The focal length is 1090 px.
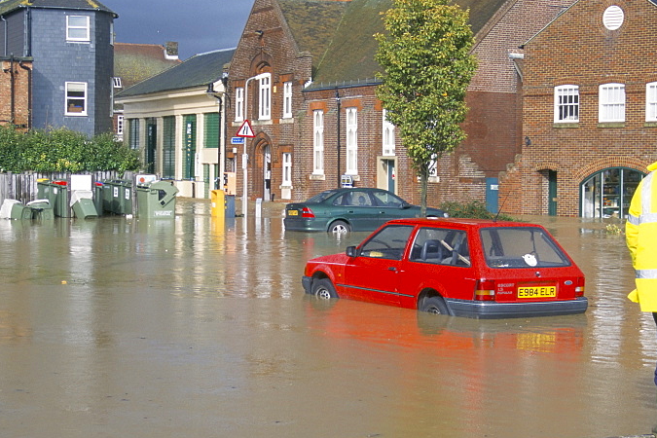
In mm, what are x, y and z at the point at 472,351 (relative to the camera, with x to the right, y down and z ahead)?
(1436, 1324, 10813)

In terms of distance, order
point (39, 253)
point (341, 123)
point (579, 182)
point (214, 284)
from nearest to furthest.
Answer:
point (214, 284) → point (39, 253) → point (579, 182) → point (341, 123)

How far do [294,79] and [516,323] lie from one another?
39365 mm

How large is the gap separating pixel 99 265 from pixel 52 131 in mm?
21331

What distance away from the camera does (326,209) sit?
2891 centimetres

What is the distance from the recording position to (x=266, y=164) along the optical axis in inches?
2131

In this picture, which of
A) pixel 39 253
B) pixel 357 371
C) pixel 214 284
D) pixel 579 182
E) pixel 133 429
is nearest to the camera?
pixel 133 429

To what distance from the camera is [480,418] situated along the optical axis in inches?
312

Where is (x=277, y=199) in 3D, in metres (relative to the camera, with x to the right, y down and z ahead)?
(-2.47, -0.97, 53.08)

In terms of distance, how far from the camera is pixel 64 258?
827 inches

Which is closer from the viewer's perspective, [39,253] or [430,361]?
[430,361]

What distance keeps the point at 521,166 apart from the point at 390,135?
6797 mm

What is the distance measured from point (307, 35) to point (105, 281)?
118ft

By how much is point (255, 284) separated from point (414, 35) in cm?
1721

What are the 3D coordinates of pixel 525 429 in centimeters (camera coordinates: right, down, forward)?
(137, 147, 757)

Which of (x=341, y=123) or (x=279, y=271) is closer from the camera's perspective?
(x=279, y=271)

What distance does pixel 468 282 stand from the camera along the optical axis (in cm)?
1268

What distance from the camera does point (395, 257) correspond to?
13962mm

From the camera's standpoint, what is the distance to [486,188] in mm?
40859

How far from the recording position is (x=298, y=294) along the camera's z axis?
15486mm

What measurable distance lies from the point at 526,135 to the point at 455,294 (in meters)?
27.9

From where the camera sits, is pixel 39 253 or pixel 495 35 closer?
pixel 39 253

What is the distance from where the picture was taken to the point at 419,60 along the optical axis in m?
32.3
